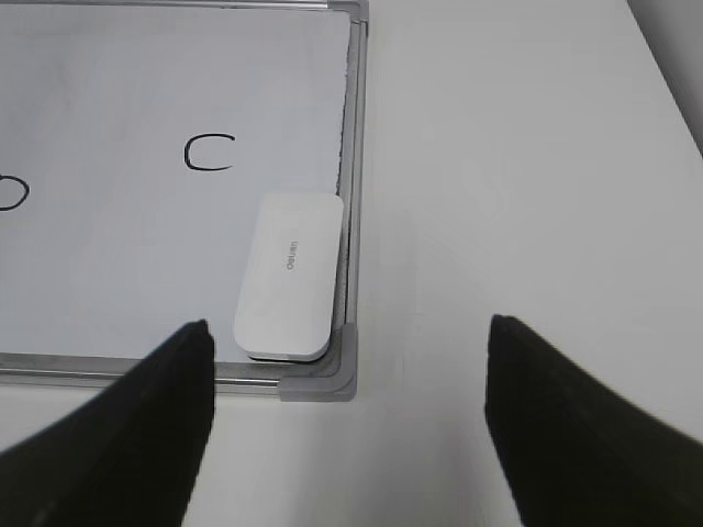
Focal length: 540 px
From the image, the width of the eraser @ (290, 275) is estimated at sixty millimetres.
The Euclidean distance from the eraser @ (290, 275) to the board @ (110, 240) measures one hundred fifty millimetres.
